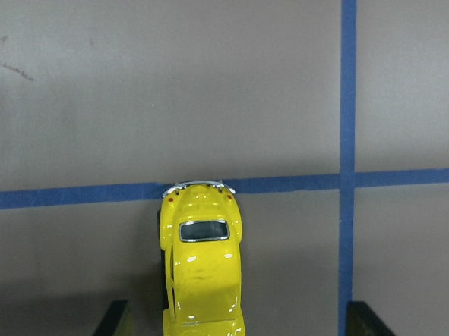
Question: How far away does the yellow beetle car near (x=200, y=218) sit from the point where this was shot in millimetres?
Answer: 174

Question: In the image from the wrist camera, what shift lines the gripper up on the yellow beetle car in millimetres?
Answer: left: 16, up: 38

